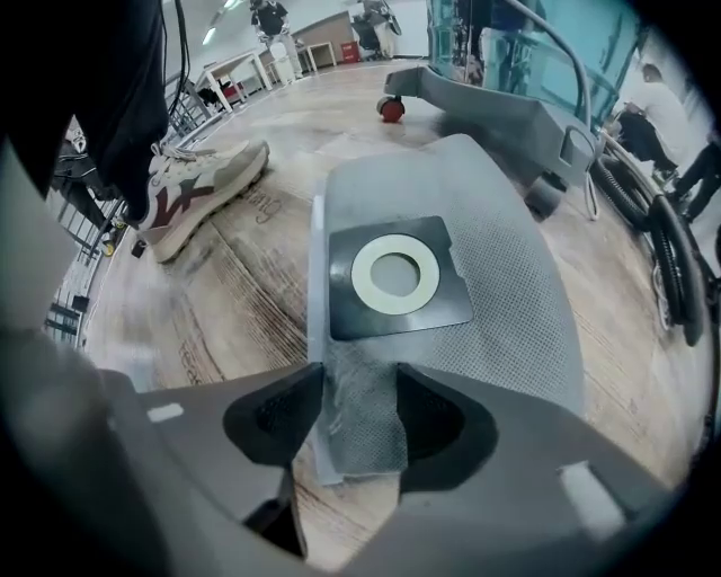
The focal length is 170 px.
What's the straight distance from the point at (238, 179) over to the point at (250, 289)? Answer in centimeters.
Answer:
About 20.1 cm.
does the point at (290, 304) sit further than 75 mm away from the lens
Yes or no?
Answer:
Yes.
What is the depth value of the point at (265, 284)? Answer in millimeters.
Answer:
About 173 mm.
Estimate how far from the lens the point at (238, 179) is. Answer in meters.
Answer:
About 0.222 m.
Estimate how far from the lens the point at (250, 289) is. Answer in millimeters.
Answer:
About 174 mm.
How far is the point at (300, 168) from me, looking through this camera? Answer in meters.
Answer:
About 0.247 m.
